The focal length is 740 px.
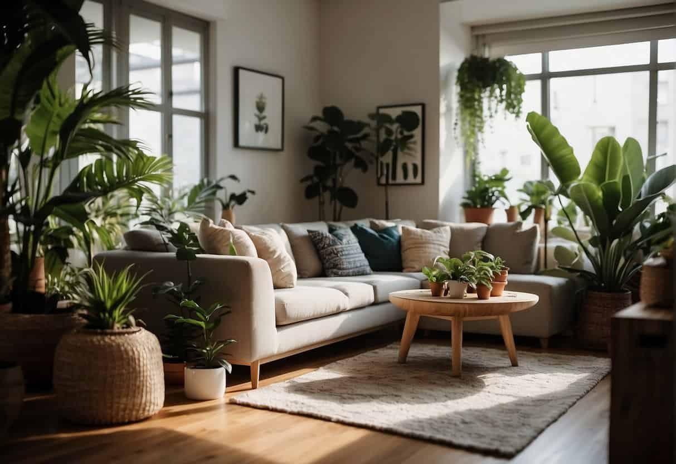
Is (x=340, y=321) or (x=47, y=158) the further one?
(x=340, y=321)

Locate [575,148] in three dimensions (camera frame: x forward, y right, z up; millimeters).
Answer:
(6688, 2141, 755)

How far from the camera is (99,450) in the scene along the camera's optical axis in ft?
9.53

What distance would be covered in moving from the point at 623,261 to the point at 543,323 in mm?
894

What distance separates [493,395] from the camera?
377cm

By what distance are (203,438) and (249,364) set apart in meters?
0.88

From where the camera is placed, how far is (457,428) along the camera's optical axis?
10.4ft

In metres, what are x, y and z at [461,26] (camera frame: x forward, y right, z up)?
(6.88, 1.14, 1.90)

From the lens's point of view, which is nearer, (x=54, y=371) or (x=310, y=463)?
(x=310, y=463)

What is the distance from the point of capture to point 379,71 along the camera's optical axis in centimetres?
694

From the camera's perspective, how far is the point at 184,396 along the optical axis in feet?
12.4

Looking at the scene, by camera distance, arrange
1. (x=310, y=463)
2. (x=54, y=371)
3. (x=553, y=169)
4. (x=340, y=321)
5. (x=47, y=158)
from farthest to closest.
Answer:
(x=553, y=169), (x=340, y=321), (x=47, y=158), (x=54, y=371), (x=310, y=463)

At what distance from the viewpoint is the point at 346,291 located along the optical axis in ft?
15.6

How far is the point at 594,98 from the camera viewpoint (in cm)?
661

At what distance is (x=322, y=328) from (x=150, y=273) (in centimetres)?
107

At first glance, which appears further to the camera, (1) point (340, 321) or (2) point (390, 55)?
(2) point (390, 55)

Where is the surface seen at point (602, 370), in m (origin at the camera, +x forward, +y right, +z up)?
(4.43, 1.57, -0.82)

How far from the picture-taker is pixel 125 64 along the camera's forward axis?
209 inches

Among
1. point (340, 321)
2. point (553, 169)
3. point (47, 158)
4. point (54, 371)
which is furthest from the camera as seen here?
point (553, 169)

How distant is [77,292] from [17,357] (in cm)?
43

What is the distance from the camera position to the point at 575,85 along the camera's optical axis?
669cm

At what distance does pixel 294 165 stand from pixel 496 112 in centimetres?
191

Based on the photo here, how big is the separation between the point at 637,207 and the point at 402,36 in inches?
110
